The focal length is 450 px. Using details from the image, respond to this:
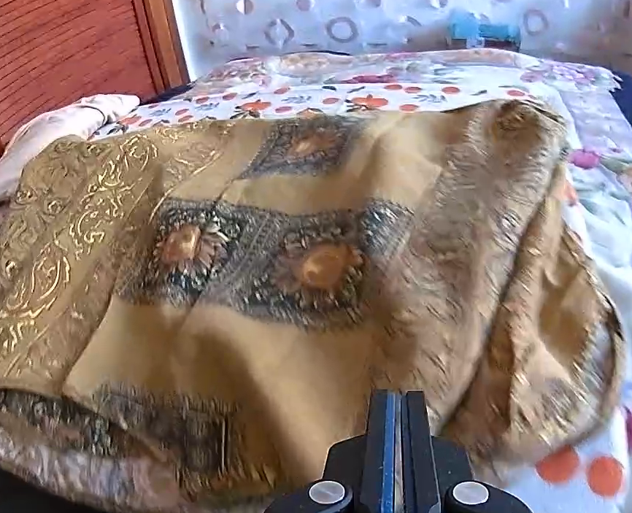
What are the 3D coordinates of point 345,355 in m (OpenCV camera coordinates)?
(0.013, 0.045, 0.200)

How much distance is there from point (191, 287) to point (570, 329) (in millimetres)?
212

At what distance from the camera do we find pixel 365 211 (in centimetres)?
26.6

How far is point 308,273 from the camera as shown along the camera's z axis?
0.25 m

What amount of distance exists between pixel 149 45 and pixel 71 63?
0.37 metres

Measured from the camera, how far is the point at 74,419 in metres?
0.21

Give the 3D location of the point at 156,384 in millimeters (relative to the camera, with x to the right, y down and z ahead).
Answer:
(-83, 63, 213)

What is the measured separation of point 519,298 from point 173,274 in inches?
7.91

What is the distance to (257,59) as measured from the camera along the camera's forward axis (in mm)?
1516

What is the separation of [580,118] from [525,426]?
1038 mm

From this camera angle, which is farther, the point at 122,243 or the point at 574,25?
the point at 574,25

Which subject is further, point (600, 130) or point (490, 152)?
point (600, 130)

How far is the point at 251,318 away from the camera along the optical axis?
0.749 feet

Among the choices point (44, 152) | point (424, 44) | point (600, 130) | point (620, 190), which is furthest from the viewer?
point (424, 44)

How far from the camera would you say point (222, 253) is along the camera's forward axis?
10.98 inches

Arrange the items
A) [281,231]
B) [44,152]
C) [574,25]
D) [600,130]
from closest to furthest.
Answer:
[281,231], [44,152], [600,130], [574,25]

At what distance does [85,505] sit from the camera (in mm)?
210

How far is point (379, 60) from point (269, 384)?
137.9 centimetres

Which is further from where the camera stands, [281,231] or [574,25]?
[574,25]

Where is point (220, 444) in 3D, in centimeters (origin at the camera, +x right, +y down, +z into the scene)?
(-4.4, 8.0, 18.2)

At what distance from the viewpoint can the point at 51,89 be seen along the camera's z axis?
1.00 meters

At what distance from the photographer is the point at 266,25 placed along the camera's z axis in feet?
6.91

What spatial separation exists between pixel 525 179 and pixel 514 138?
57 millimetres
